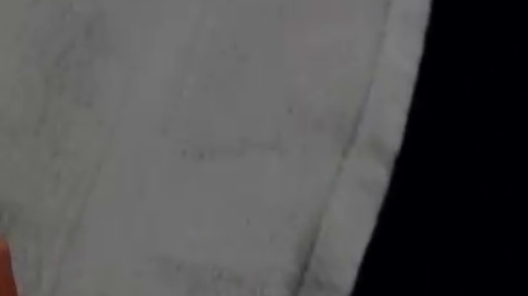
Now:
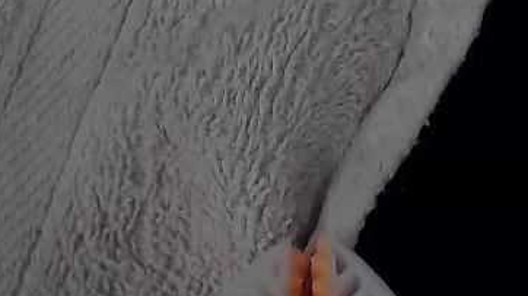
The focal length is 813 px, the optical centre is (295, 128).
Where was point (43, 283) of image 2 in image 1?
[200, 81]
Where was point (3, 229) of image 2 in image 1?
[172, 57]
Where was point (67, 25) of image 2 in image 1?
out of view
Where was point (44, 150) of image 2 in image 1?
[196, 17]
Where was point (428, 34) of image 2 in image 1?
out of view
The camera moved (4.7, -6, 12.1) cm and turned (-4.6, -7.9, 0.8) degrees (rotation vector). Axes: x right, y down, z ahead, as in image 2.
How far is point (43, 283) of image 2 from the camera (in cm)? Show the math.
In image 1: (200, 81)
Lens distortion: too large to triangulate
Estimated depth ≈ 12.7 cm
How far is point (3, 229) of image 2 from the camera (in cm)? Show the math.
In image 1: (172, 57)
Lens distortion: too large to triangulate
Estimated depth ≈ 13.3 cm
